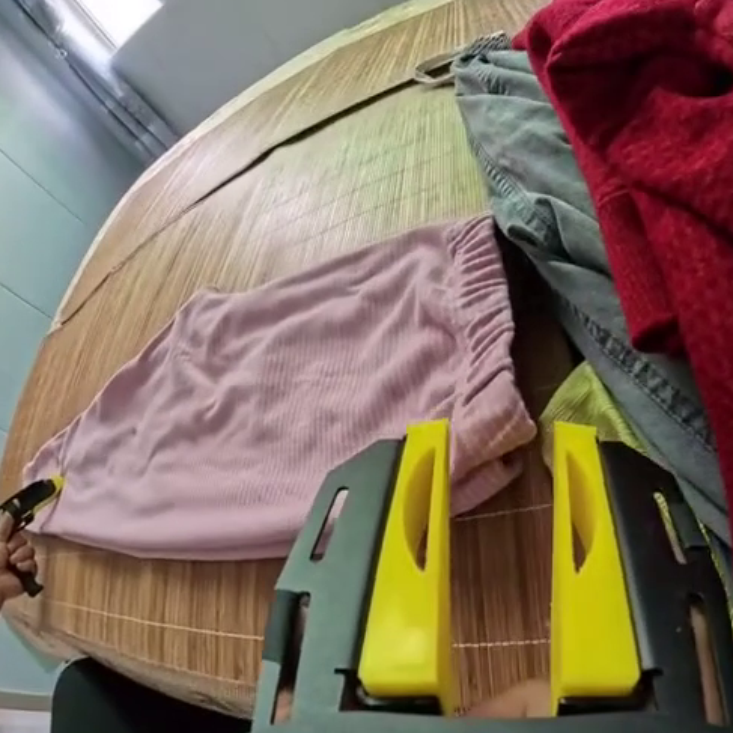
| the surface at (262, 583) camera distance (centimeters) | 36 |
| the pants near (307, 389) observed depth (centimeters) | 43 |
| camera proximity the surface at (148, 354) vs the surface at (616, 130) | surface at (616, 130) |
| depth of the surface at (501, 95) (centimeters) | 37 |
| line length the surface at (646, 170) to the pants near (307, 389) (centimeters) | 34 |
